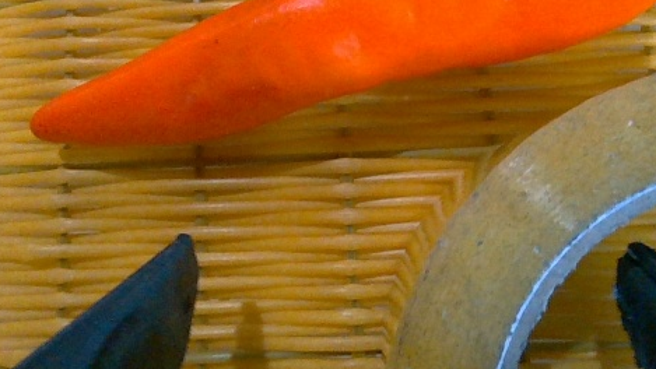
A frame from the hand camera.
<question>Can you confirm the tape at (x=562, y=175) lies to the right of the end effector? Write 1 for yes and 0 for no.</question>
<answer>1</answer>
